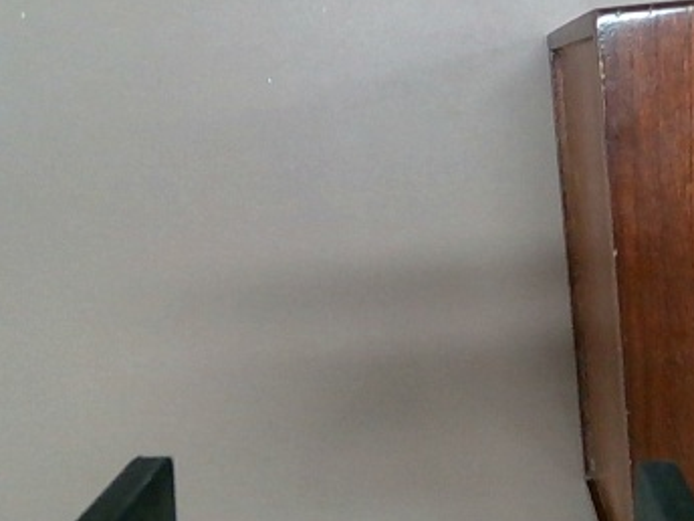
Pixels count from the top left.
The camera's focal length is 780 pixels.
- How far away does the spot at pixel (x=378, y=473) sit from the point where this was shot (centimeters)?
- around 61.8 cm
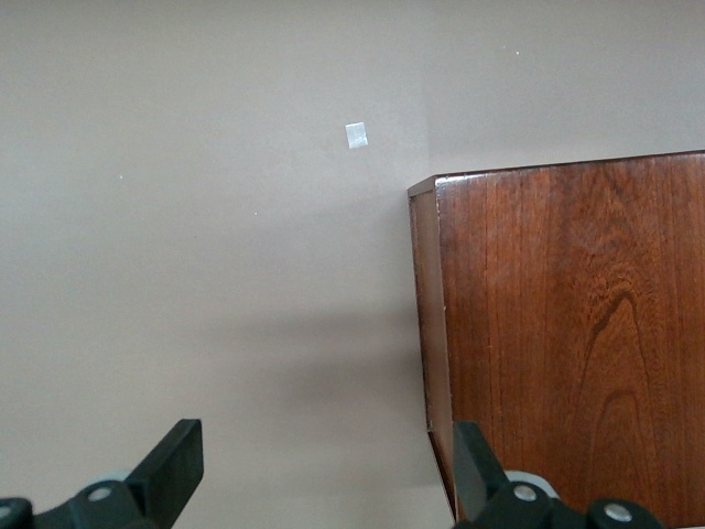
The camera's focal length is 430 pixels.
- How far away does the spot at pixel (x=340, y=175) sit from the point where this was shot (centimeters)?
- around 55.4 cm
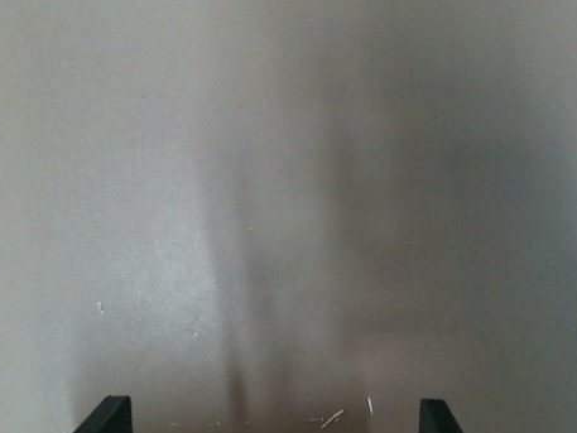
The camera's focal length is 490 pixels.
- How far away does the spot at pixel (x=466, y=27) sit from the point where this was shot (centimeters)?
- around 28.1 cm
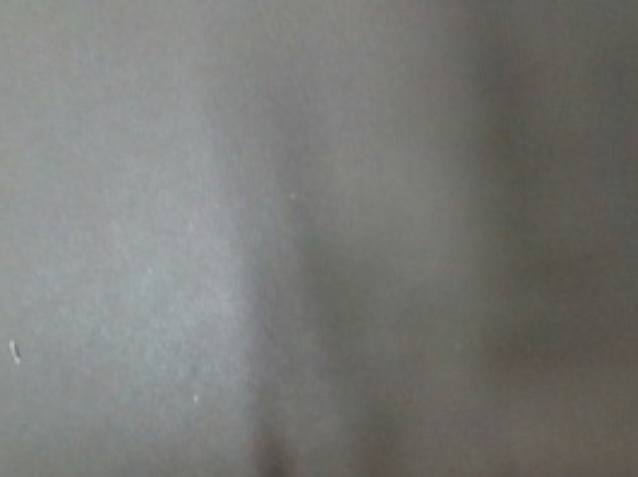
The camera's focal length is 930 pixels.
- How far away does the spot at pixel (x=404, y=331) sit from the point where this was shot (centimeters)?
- around 28.5 cm
